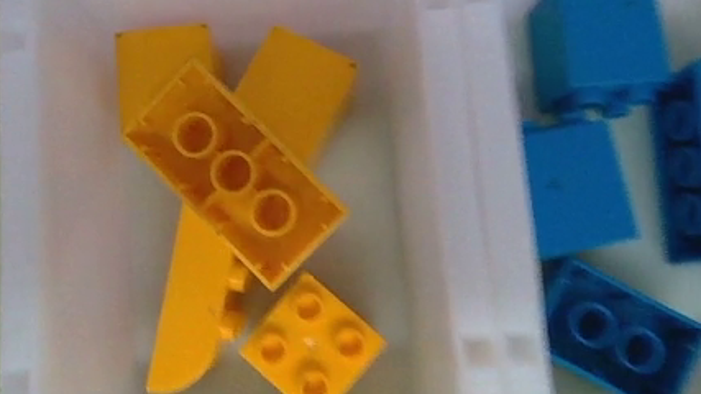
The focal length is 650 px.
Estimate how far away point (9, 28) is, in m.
0.17
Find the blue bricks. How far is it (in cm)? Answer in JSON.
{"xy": [616, 199], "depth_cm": 19.6}
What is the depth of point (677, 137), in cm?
21.5
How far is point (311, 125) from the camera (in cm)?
20.7
